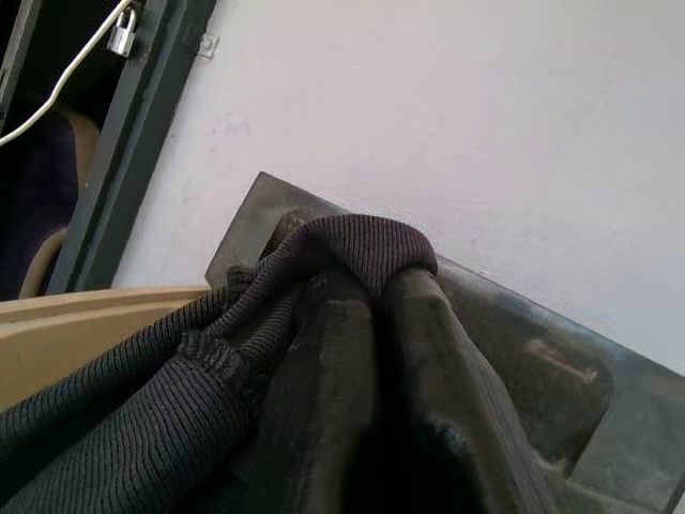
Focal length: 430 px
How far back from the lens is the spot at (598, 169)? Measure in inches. 17.0 inches.
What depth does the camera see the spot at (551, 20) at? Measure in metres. 0.460 metres.
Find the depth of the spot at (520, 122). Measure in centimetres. 46.8 centimetres.
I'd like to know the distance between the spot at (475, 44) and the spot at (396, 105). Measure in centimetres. 11.1 centimetres.
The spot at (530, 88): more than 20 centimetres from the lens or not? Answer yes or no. Yes.
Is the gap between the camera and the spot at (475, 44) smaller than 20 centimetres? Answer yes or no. No.
